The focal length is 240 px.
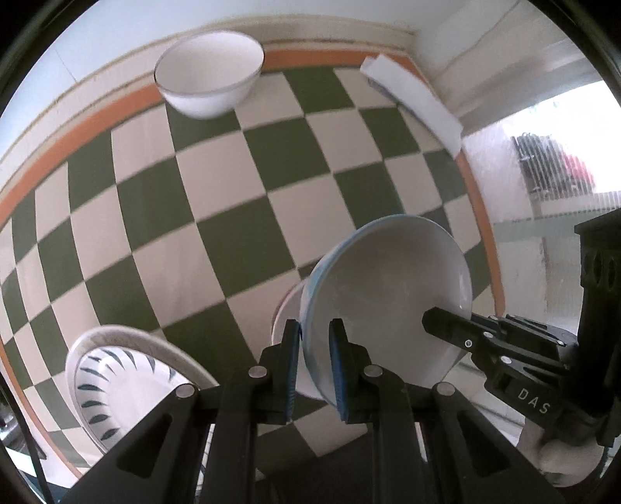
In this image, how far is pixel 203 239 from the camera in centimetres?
20.0

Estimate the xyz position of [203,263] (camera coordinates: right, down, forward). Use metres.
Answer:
(-0.100, 0.002, 0.199)

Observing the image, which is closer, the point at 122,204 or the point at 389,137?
the point at 122,204

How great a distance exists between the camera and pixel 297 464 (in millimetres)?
214

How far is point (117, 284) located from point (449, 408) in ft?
0.85

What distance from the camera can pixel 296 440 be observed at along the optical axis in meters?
0.22

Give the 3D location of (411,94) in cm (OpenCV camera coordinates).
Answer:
(13.8, -24.1, 26.5)

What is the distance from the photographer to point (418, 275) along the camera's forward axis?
0.14 meters

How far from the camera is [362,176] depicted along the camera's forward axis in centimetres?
24.9

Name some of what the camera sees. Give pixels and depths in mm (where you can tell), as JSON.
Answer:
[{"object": "white bowl", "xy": [209, 83], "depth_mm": 179}, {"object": "blue-rimmed bowl", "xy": [388, 298]}]

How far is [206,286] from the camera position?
0.20 metres

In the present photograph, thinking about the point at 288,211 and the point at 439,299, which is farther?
the point at 288,211

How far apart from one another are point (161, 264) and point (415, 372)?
0.729 ft

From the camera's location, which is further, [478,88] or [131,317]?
[478,88]

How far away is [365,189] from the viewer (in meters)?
0.25

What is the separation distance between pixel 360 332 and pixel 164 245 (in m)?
0.18

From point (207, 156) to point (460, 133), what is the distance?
37.2cm

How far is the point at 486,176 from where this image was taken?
15.49 inches
